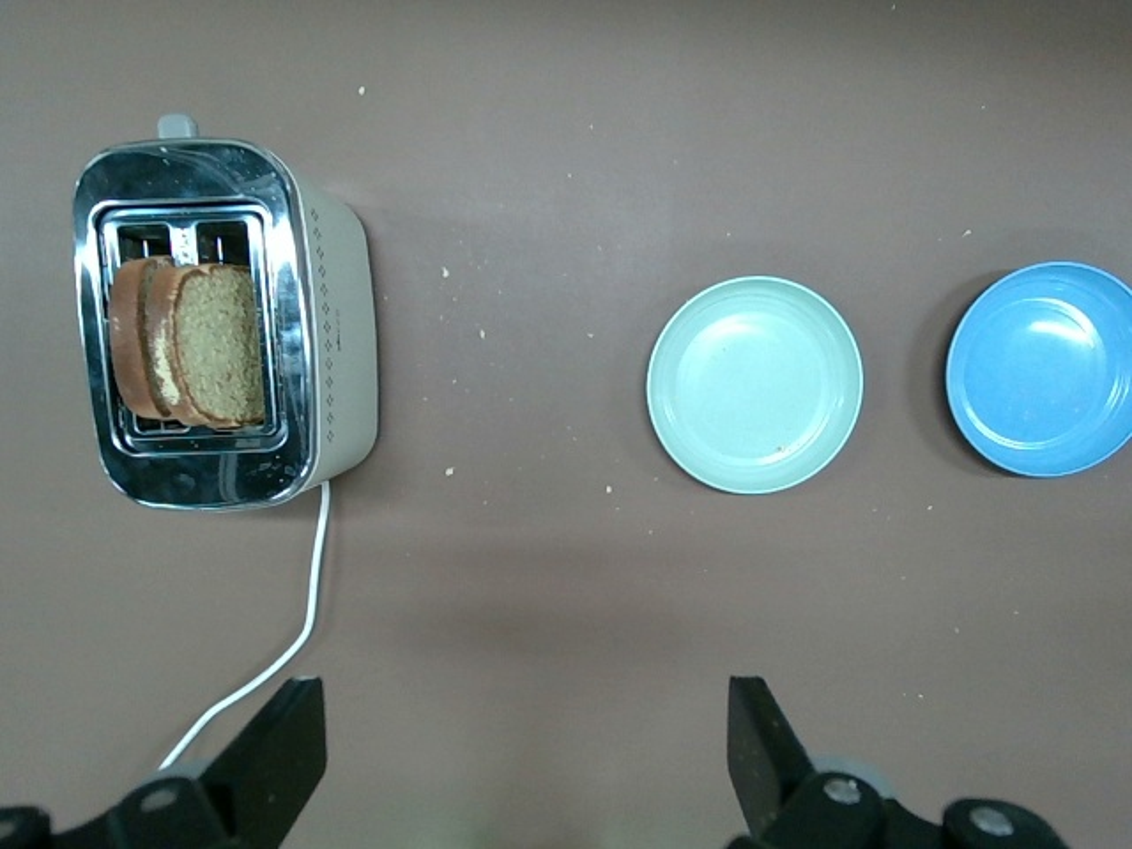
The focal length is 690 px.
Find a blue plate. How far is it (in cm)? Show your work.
Position in the image: (1039, 361)
Endpoints: (1039, 266), (1039, 476)
Size in pixels = 476 - 266 = 210 px
Physical size ≈ 19.5 cm
Depth = focal length · physical size / size in pixels = 690 · 19.5 / 210 = 64.1 cm
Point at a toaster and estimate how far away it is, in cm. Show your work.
Position in the image: (183, 195)
Endpoints: (214, 139), (240, 506)
Size in pixels = √((240 - 214)² + (506 - 139)²) = 368 px
Physical size ≈ 24.5 cm
Depth = focal length · physical size / size in pixels = 690 · 24.5 / 368 = 45.9 cm
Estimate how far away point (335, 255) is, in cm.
52.3
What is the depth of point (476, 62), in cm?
61.3
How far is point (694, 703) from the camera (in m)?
0.682
